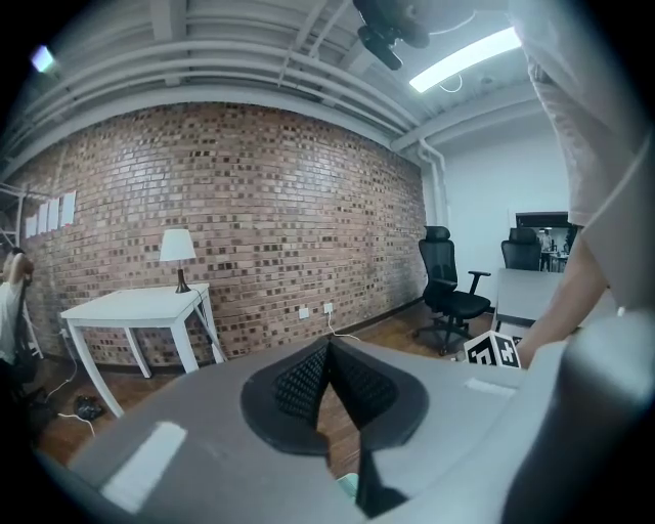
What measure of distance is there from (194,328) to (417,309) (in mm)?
2648

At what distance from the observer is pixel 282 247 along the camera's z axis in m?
1.241

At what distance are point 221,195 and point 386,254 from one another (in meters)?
1.813

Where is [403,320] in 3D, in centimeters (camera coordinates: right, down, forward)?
(98.4, 77.1, 177.6)

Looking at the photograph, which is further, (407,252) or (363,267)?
(407,252)

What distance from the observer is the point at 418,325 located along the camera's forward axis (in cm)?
160.7

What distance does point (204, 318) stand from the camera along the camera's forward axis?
0.884 metres

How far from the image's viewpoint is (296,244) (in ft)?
4.247

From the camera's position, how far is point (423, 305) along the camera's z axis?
217.9cm

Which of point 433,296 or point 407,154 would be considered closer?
point 433,296

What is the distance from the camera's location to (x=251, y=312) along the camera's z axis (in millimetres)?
1134

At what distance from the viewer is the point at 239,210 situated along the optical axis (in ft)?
3.474

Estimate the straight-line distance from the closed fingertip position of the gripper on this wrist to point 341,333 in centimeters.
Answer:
162.7

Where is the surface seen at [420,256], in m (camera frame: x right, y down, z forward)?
(1.510, -0.069, 2.268)

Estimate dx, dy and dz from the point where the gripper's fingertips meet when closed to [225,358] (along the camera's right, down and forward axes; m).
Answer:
(-0.594, 0.518, 0.601)

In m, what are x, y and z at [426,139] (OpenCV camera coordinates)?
(1.387, -1.690, 1.593)

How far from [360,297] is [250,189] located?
4.941 ft

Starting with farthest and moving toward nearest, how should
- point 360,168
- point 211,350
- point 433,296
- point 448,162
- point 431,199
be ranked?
point 431,199 → point 448,162 → point 360,168 → point 433,296 → point 211,350

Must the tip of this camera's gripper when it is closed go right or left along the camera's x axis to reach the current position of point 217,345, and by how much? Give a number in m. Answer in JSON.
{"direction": "left", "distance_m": 0.610}

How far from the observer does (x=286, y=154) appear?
1.192 meters

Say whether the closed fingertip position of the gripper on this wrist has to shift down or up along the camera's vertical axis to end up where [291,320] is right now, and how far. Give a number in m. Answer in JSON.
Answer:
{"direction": "down", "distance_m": 0.482}

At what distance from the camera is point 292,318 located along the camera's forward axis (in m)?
1.302

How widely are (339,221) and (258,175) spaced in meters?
0.842

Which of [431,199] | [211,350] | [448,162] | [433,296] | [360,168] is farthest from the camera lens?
[431,199]

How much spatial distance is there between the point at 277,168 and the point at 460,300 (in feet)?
6.582

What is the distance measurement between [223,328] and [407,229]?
2.454m

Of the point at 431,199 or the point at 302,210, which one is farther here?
the point at 431,199
